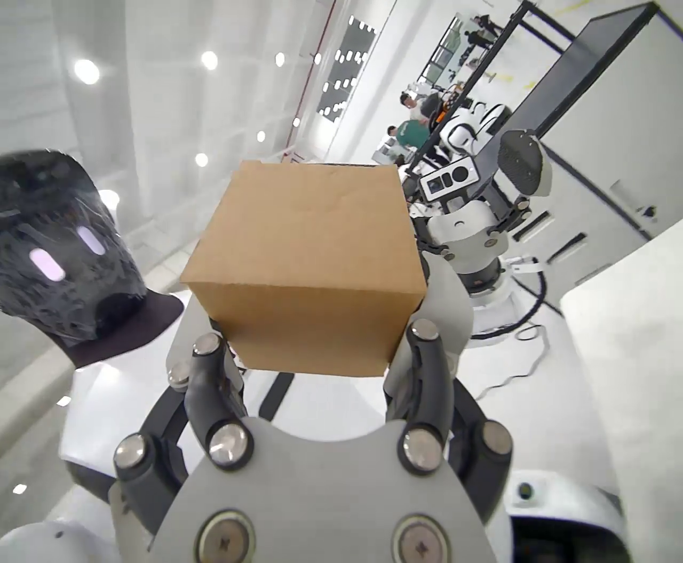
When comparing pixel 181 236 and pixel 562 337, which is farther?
pixel 181 236

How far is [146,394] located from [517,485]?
3.330 feet

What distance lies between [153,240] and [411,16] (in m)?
6.799

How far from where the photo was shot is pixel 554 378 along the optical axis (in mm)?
1172

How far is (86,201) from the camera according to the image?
282mm

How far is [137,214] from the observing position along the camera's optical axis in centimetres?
413.5

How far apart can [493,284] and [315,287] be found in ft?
0.886

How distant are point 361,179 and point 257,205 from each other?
1.85 inches

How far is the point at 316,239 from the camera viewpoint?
0.299ft

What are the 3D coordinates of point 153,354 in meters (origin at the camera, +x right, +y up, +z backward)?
(-0.186, -0.084, -0.260)

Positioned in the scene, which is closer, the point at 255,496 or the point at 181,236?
the point at 255,496

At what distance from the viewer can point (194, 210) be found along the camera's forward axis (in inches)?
197.21

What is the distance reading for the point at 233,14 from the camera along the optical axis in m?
3.686

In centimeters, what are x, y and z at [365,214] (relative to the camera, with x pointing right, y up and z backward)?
(1.2, 2.3, -10.0)

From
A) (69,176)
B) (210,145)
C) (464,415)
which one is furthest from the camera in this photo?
(210,145)

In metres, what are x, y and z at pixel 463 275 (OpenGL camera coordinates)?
(0.138, -0.002, -0.269)

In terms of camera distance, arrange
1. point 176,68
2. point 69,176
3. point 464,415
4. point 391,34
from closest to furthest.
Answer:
point 464,415
point 69,176
point 176,68
point 391,34

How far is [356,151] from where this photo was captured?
6.541m

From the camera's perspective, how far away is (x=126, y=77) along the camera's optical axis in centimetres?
309.2

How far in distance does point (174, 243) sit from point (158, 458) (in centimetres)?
582.7

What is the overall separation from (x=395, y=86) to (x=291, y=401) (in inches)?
276.91

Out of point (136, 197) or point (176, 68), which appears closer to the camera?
point (176, 68)

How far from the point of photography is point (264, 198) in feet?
0.342
